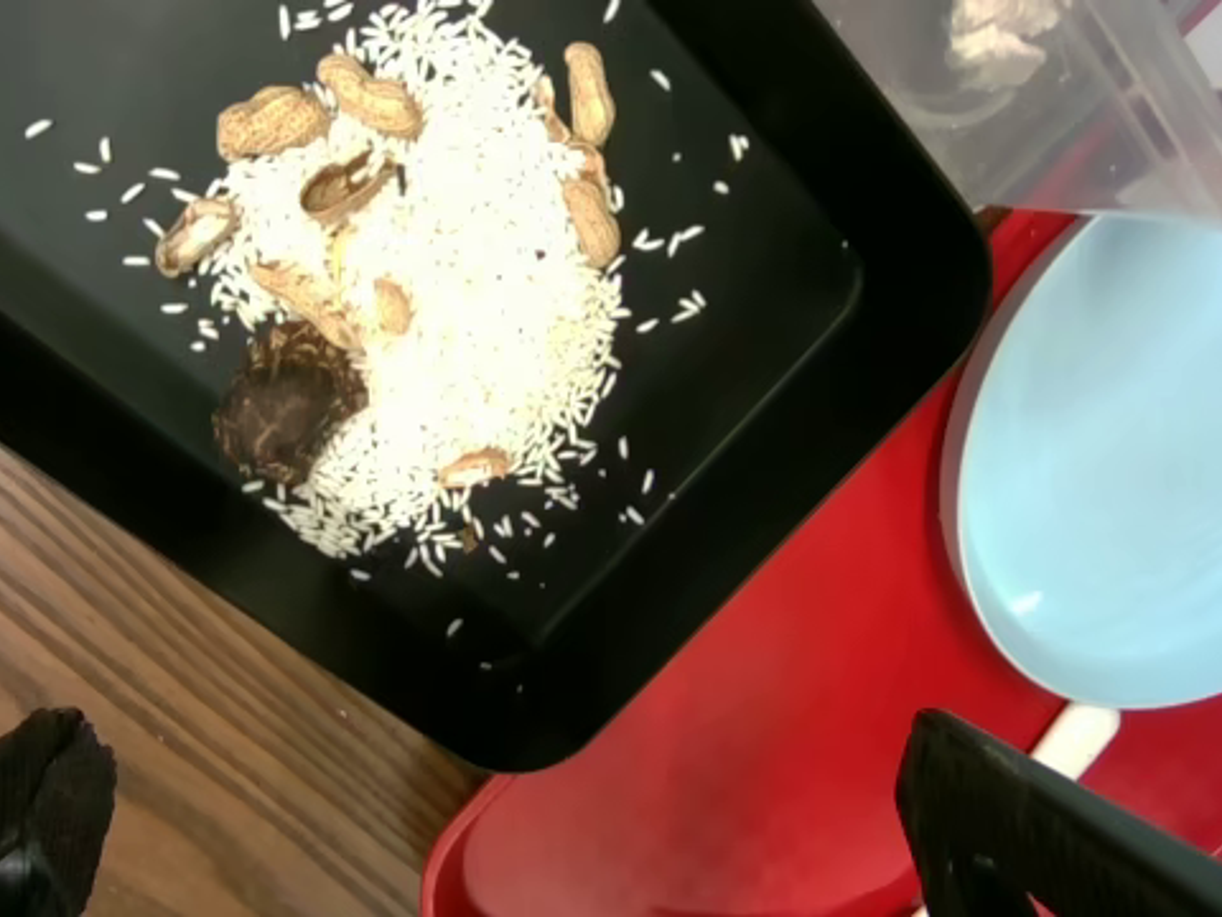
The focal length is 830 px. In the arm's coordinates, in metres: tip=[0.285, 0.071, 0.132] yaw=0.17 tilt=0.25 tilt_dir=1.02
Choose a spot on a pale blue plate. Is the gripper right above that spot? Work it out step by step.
Pale blue plate: pixel (1134, 424)
Spot straight below the gripper: (420, 450)
Offset right in the image ≈ 0.230 m
Offset up in the image ≈ 0.000 m
Image right, in the arm's axes = (cos(yaw), sin(yaw)) = (cos(0.17), sin(0.17)) = (0.986, 0.169)
Image up, in the arm's axes = (-sin(yaw), cos(yaw)) = (-0.169, 0.986)
Move = offset right × image right + offset up × image up = 0.230 × (0.986, 0.169) + 0.000 × (-0.169, 0.986) = (0.227, 0.039) m
Target = tip + move = (0.285, 0.071) + (0.227, 0.039) = (0.512, 0.110) m
Length of the move = √(0.227² + 0.039²) = 0.230 m
Lined up (within 0.02 m)? 0.230 ≥ 0.02, so no
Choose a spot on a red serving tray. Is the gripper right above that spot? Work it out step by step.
Red serving tray: pixel (716, 813)
Spot straight below the gripper: (420, 450)
Offset right in the image ≈ 0.099 m
Offset up in the image ≈ -0.136 m
Image right, in the arm's axes = (cos(yaw), sin(yaw)) = (cos(0.17), sin(0.17)) = (0.986, 0.169)
Image up, in the arm's axes = (-sin(yaw), cos(yaw)) = (-0.169, 0.986)
Move = offset right × image right + offset up × image up = 0.099 × (0.986, 0.169) + (-0.136) × (-0.169, 0.986) = (0.121, -0.117) m
Target = tip + move = (0.285, 0.071) + (0.121, -0.117) = (0.406, -0.046) m
Length of the move = √(0.121² + (-0.117)²) = 0.168 m
Lined up (within 0.02 m)? 0.168 ≥ 0.02, so no
